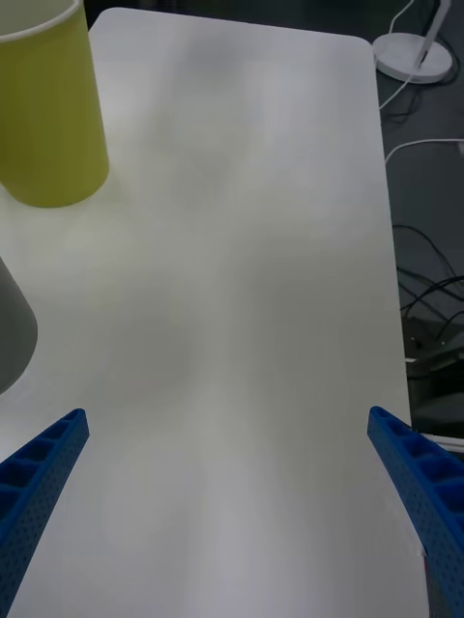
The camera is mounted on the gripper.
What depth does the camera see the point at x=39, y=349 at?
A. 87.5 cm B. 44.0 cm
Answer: B
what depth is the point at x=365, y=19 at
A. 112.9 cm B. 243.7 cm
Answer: B
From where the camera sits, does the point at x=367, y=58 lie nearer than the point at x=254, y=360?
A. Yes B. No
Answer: B
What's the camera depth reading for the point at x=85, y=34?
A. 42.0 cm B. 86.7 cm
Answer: A
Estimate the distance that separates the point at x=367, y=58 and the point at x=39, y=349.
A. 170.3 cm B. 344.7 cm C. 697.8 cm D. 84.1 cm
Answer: D
